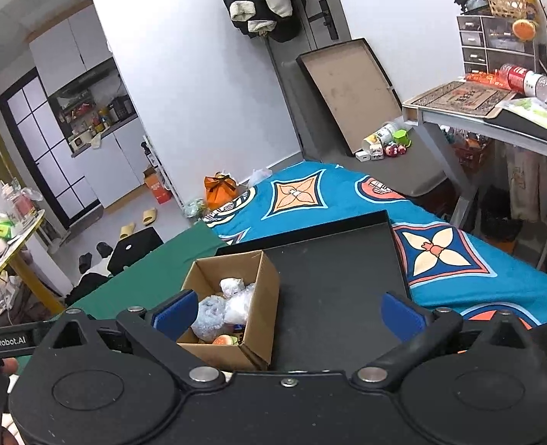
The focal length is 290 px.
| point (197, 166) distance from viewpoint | 164.4 centimetres |
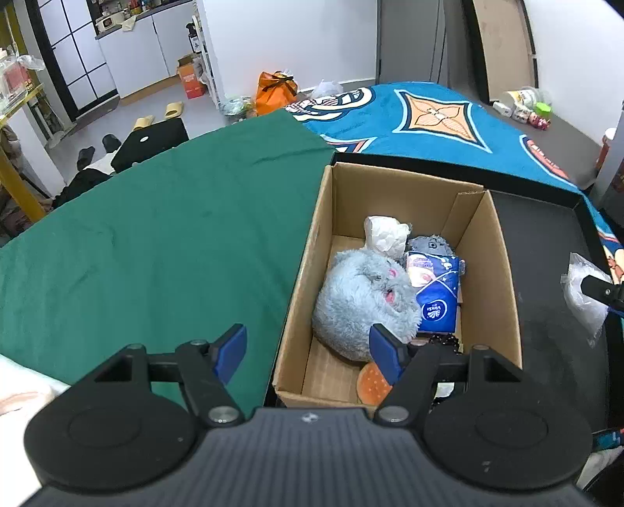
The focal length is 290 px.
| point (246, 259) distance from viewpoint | 31.4 centimetres |
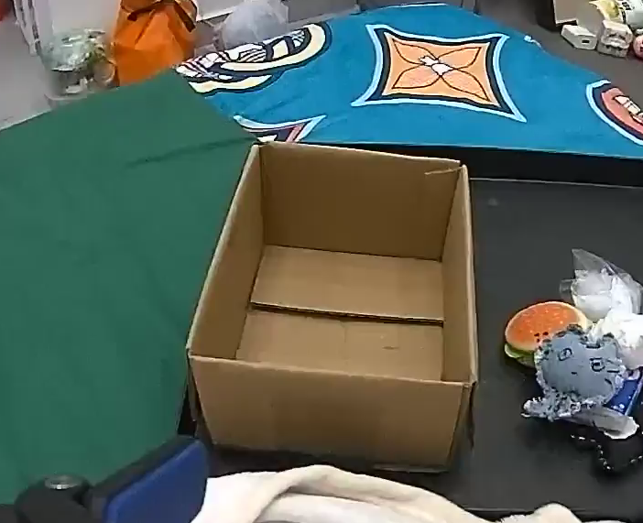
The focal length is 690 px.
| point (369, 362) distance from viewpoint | 43.4 centimetres |
